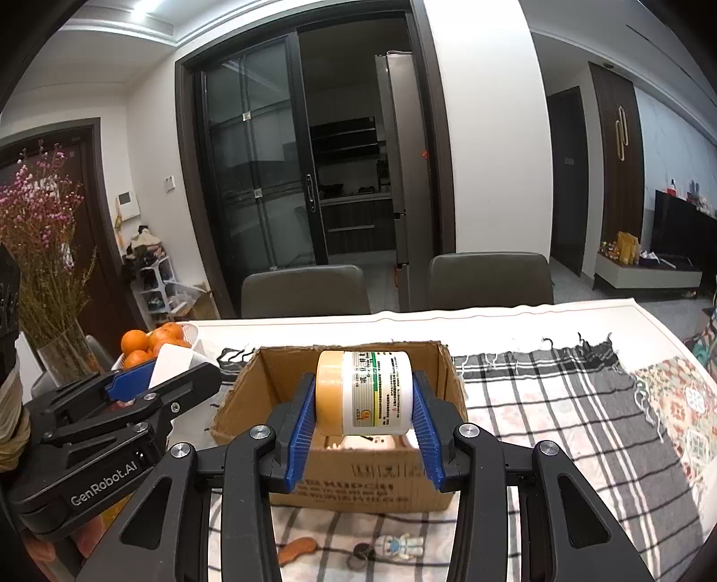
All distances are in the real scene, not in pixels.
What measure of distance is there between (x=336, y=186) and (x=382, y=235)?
35.80 inches

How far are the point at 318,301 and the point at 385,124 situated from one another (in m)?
1.230

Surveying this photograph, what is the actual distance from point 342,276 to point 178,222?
1491 millimetres

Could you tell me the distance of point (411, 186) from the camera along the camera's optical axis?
4.880 ft

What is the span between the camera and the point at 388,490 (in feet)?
0.713

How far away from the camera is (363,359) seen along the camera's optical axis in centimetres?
11.3

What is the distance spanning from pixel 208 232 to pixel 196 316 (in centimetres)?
55.9

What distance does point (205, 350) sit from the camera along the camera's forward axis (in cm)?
61.8

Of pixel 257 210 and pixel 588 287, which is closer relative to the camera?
pixel 257 210

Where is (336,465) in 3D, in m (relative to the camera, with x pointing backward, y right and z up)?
(-0.200, -0.021, -0.129)

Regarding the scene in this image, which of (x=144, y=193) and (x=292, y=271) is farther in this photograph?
(x=144, y=193)

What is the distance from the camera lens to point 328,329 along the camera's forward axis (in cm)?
65.5

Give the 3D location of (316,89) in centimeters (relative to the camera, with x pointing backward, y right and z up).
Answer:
(-259.7, -57.6, 271.0)

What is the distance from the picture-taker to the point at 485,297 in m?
0.683

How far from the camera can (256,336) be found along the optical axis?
2.157 ft

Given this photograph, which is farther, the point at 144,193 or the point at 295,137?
the point at 144,193

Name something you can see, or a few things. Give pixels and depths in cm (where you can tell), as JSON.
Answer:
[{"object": "yellow lid", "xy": [329, 392], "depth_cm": 10.5}, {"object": "checked cloth", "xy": [560, 403], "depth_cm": 34.6}, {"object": "small figure keyring", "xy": [395, 546]}]

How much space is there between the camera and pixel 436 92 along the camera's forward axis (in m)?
1.010
